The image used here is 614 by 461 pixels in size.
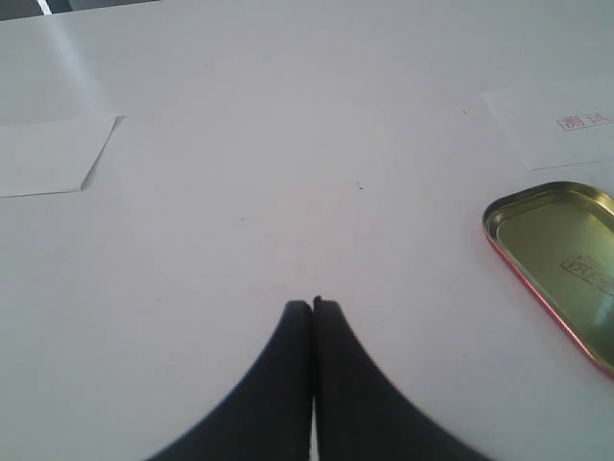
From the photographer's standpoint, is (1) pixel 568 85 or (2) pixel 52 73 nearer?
(1) pixel 568 85

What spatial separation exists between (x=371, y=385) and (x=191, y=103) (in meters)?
0.428

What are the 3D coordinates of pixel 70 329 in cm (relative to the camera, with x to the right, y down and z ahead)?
(-13.8, 7.1, 28.0)

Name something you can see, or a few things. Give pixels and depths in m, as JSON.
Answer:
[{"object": "paper", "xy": [562, 125], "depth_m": 0.366}, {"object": "lid", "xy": [562, 258], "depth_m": 0.276}]

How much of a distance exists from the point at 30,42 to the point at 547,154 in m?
0.653

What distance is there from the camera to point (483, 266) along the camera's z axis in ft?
0.916

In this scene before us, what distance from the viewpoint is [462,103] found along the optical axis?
0.408 metres

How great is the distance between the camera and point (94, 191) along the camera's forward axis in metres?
0.377

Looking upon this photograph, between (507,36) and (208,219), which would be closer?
(208,219)

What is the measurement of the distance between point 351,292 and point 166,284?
0.380 ft

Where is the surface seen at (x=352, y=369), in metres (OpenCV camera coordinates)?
(0.008, 0.028, 0.084)

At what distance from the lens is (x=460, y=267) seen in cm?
28.0

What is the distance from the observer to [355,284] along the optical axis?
27.9 centimetres

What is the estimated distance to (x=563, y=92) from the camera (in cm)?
39.8

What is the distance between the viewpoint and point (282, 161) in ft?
1.237

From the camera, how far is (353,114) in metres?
0.417

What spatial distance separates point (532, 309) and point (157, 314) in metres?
0.211

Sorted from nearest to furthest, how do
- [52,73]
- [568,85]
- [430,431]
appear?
[430,431]
[568,85]
[52,73]
